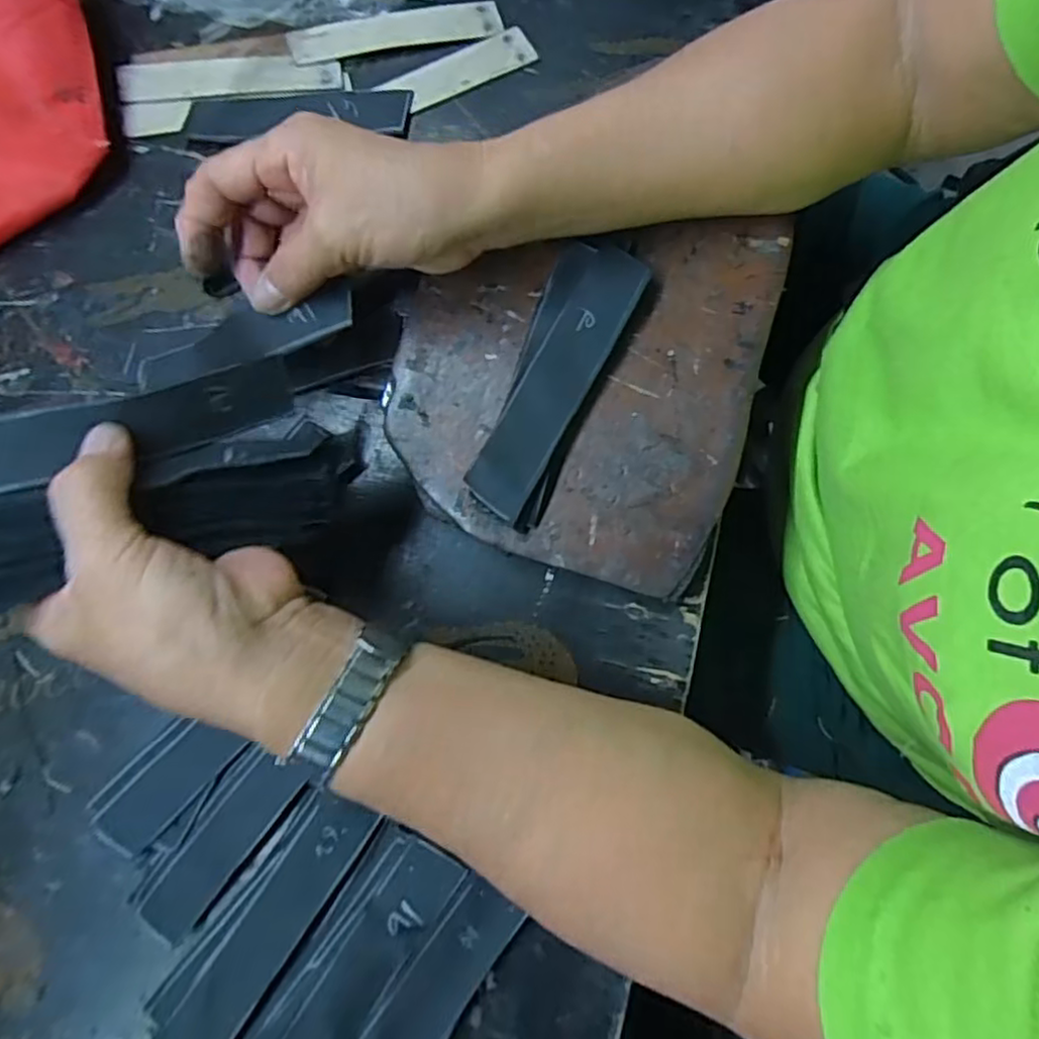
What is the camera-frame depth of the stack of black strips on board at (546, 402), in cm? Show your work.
Opposite edges: (618, 245), (490, 513)
Real span across the view ≈ 14.1 cm
Apparent span = √((618 - 490)² + (513 - 245)²) = 297 px
Focal length ≈ 680 px
Depth = focal length × real span / apparent span = 680 × 14.1 / 297 = 32.3 cm
